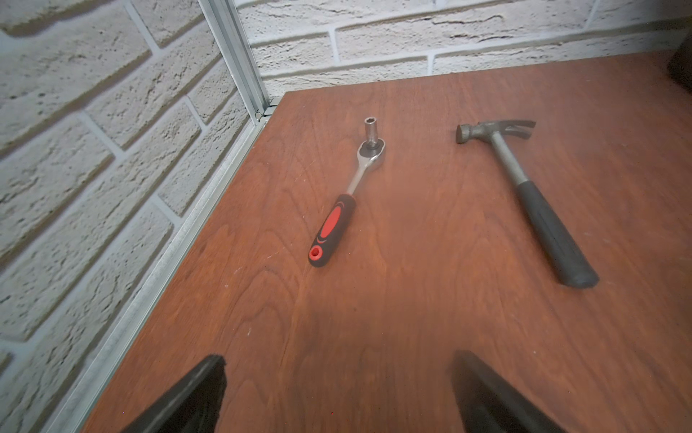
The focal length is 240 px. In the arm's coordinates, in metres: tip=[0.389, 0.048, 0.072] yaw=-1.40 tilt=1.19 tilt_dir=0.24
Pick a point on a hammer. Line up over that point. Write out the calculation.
Hammer: at (575, 272)
Spot straight below the gripper: (361, 389)
Error right in the image ~ 0.138 m
Error up in the image ~ 0.051 m
Image right, in the arm's axes = (cos(yaw), sin(yaw)) = (cos(-1.40), sin(-1.40)) = (0.170, -0.985)
Image up, in the arm's axes = (-sin(yaw), cos(yaw)) = (0.985, 0.170)
Move = error right * image right + error up * image up = 0.138 * (0.170, -0.985) + 0.051 * (0.985, 0.170) = (0.074, -0.127) m
New position = tip + move = (0.389, 0.048) + (0.074, -0.127) = (0.463, -0.079) m
Distance to move = sqrt(0.074**2 + (-0.127)**2) = 0.147 m
Lined up before moving (within 0.02 m)? 0.147 >= 0.02, so no
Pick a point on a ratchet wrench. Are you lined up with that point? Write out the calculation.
Ratchet wrench: at (371, 149)
Spot straight below the gripper: (361, 389)
Error right in the image ~ 0.025 m
Error up in the image ~ 0.198 m
Image right, in the arm's axes = (cos(yaw), sin(yaw)) = (cos(-1.40), sin(-1.40)) = (0.170, -0.985)
Image up, in the arm's axes = (-sin(yaw), cos(yaw)) = (0.985, 0.170)
Move = error right * image right + error up * image up = 0.025 * (0.170, -0.985) + 0.198 * (0.985, 0.170) = (0.199, 0.009) m
New position = tip + move = (0.389, 0.048) + (0.199, 0.009) = (0.588, 0.057) m
Distance to move = sqrt(0.199**2 + 0.009**2) = 0.199 m
Lined up (within 0.02 m)? 0.199 >= 0.02, so no
